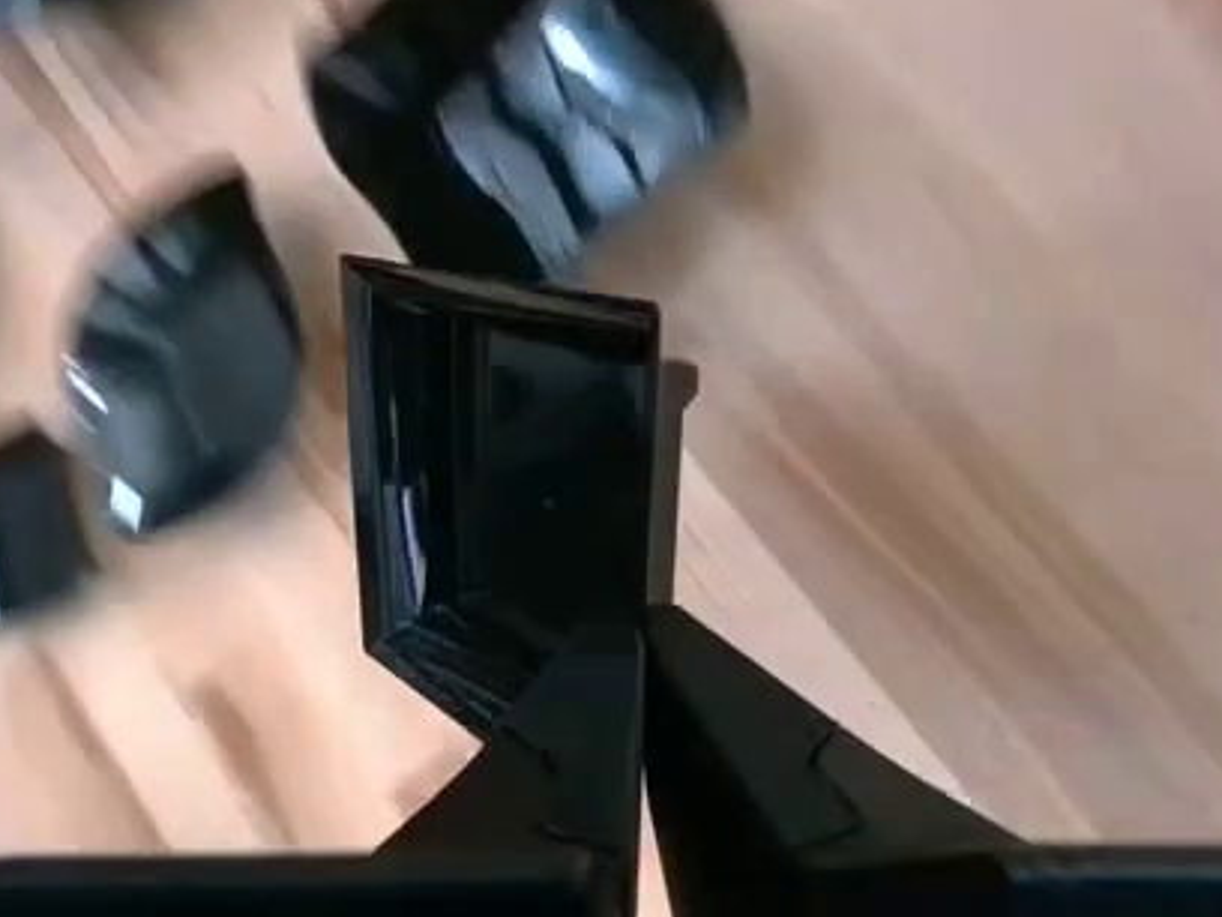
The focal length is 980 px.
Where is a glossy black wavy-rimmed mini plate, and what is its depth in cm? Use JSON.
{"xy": [184, 364], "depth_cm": 27.1}
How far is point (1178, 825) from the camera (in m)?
0.192
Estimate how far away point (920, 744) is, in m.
0.212
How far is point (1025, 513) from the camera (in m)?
0.201
